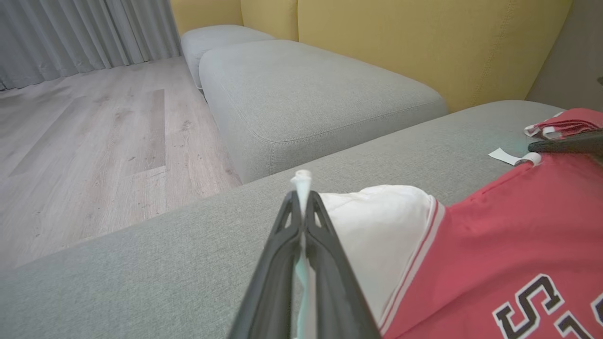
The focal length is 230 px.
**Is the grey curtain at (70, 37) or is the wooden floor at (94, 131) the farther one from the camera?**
the grey curtain

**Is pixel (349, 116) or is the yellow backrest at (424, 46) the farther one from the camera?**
the yellow backrest at (424, 46)

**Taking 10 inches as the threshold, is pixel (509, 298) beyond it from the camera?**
no

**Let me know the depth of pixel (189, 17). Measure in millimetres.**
2053 millimetres

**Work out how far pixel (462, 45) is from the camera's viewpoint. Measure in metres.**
0.587 metres

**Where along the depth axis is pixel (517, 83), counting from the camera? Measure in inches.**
24.4 inches

